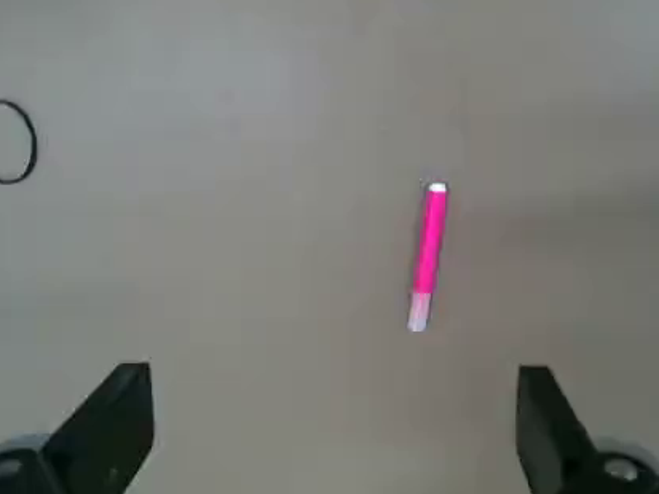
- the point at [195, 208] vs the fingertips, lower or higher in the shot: higher
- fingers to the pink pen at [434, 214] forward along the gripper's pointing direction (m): 0.373
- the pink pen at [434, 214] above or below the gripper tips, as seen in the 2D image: above
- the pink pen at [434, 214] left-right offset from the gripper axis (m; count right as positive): 0.056
